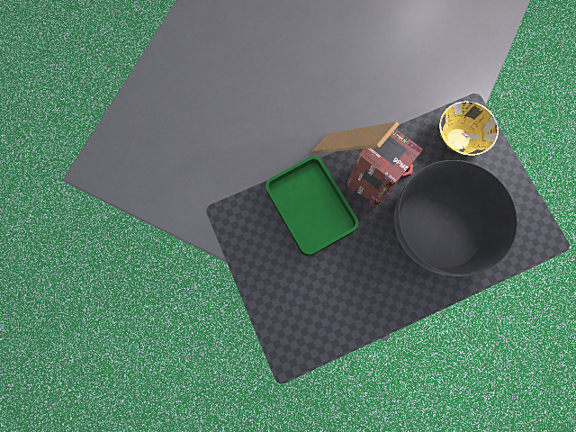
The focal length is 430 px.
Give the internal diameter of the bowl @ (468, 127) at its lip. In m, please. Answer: About 0.09 m
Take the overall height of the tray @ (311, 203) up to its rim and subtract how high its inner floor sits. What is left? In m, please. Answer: About 0.02 m
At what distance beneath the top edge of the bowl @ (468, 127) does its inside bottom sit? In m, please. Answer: About 0.04 m
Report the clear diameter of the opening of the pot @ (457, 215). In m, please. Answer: About 0.17 m
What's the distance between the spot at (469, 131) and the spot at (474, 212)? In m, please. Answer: About 0.14 m
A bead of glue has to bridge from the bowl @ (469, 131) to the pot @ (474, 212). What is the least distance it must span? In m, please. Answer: About 0.03 m
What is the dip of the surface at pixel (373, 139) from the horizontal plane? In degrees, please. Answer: About 61 deg
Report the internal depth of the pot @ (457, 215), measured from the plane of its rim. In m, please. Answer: About 0.07 m
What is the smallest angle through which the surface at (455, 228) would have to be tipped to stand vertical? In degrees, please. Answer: About 90 deg
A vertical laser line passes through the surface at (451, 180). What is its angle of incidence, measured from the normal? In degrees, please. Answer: About 65 deg
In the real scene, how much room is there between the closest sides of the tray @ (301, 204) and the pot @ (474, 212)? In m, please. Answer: About 0.05 m
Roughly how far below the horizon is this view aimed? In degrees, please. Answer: About 77 deg
